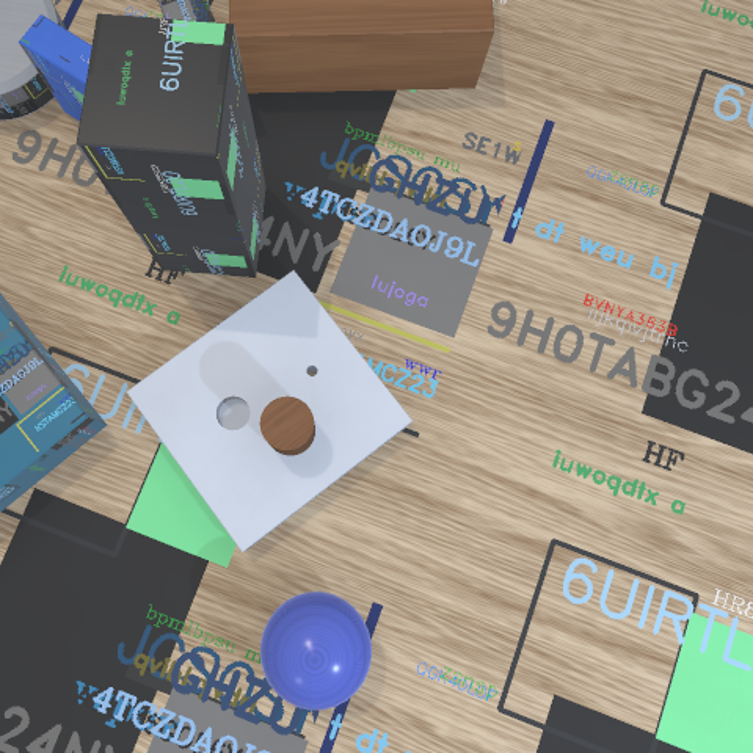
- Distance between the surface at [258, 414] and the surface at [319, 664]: 13.4 cm
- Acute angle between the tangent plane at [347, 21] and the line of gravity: 90°
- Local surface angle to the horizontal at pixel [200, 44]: 0°
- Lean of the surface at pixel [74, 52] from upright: 90°
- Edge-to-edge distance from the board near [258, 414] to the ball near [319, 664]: 3.5 cm
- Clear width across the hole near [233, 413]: 1.9 cm
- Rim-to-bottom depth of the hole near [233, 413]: 0.9 cm
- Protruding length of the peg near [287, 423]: 3.5 cm
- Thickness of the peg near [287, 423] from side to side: 2.7 cm
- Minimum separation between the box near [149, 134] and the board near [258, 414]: 1.5 cm
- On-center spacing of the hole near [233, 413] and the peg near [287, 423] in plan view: 3.3 cm
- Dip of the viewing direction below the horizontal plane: 79°
